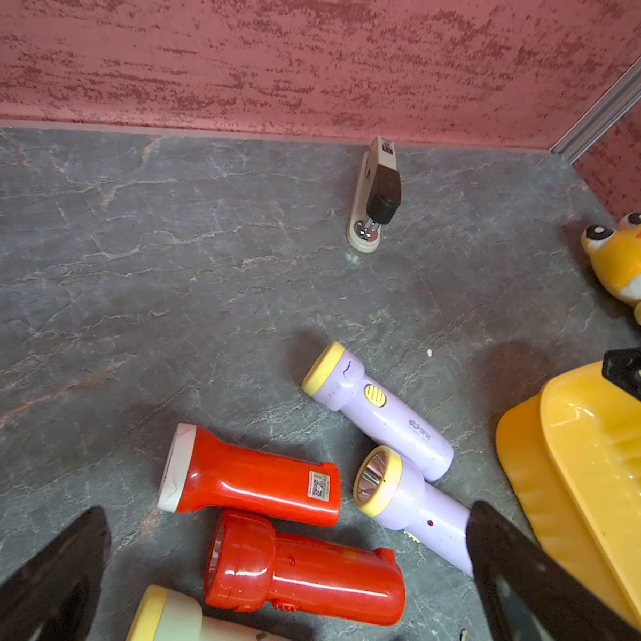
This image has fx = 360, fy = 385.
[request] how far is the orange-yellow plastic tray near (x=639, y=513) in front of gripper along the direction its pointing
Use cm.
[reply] 15.6cm
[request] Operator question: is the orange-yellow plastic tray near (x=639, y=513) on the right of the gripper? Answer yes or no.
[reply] Yes
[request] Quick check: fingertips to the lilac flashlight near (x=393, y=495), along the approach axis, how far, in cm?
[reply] 9.9cm
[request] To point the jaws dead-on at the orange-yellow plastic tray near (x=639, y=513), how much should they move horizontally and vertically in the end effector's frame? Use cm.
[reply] 32.2cm right / 21.0cm down
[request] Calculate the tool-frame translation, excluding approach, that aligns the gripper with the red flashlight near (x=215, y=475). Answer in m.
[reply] 0.044m left / 0.088m down
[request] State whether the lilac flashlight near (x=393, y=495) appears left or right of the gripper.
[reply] Right
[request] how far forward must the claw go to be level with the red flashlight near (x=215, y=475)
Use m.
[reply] 0.091m
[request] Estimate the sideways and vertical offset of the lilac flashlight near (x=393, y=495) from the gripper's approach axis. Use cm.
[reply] 6.9cm right / 11.5cm down
